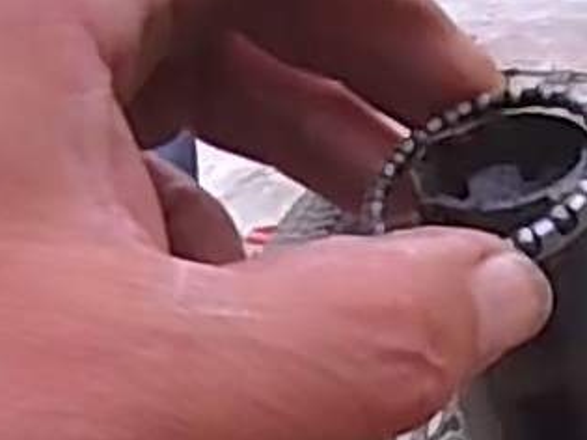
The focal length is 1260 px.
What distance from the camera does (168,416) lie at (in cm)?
13.1

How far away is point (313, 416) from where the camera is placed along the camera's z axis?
139 millimetres

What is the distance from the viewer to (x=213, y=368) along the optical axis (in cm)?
13.4

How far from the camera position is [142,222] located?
0.15 metres

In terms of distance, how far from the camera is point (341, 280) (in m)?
0.14

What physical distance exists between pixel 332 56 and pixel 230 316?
7.6cm

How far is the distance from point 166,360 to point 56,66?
3.4cm

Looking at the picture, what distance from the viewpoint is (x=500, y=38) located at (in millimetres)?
2531

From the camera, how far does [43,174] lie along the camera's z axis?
5.44 inches

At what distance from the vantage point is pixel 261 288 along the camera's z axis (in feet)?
0.47

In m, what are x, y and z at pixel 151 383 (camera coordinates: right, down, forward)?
(-0.014, 0.017, 0.131)

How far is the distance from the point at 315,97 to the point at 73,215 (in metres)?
0.07

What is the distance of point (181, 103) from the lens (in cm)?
20.4

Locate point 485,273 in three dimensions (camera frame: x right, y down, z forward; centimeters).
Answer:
(2.4, 0.7, 16.0)

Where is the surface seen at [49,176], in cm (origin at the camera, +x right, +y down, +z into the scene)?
(-2.6, -0.5, 13.9)
